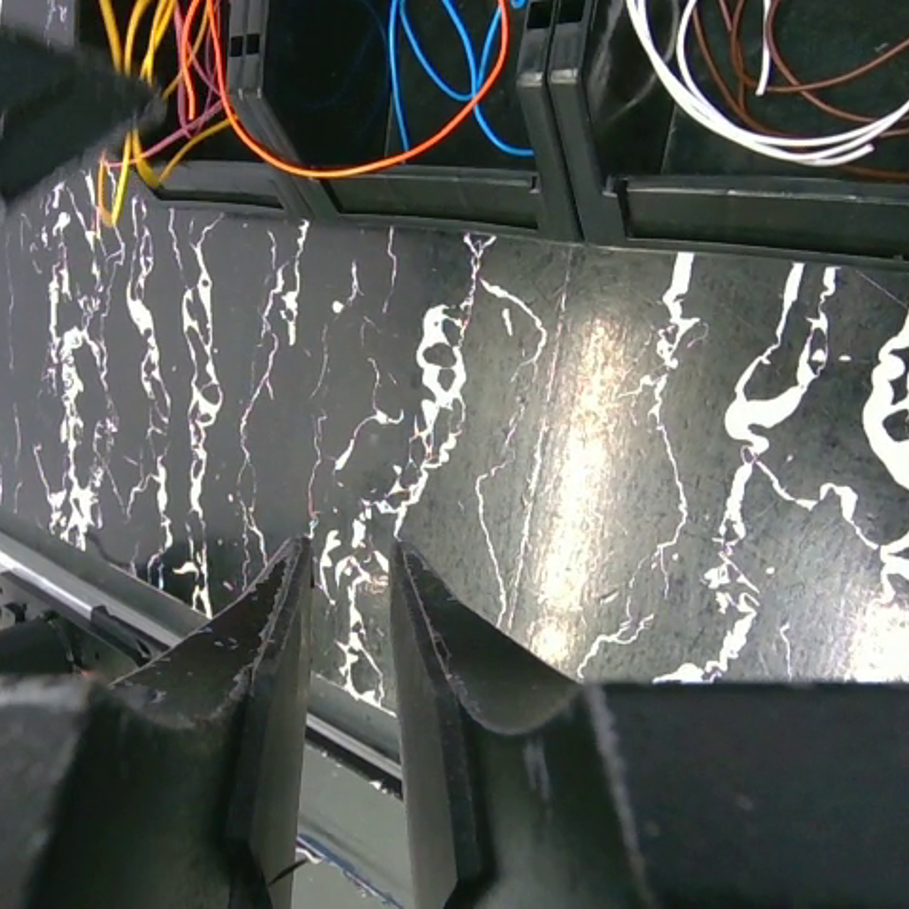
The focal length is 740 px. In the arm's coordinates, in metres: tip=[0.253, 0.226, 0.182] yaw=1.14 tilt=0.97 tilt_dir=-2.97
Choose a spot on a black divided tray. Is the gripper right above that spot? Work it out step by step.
Black divided tray: at (663, 184)
Going straight down, the gripper lands at: (641, 471)
Offset right in the picture ≈ 0.021 m
Offset up in the picture ≈ 0.091 m
Picture right, in the arm's axes = (cos(yaw), sin(yaw)) = (cos(1.14), sin(1.14)) = (0.418, 0.909)
Picture up, in the arm's axes = (-sin(yaw), cos(yaw)) = (-0.909, 0.418)
Move = offset right × picture right + offset up × picture up = 0.021 × (0.418, 0.909) + 0.091 × (-0.909, 0.418) = (-0.074, 0.057) m
Goal = tip + move = (0.253, 0.226) + (-0.074, 0.057) = (0.179, 0.283) m
Length of the move = √((-0.074)² + 0.057²) = 0.093 m
Lined up (within 0.02 m)? 0.093 ≥ 0.02, so no
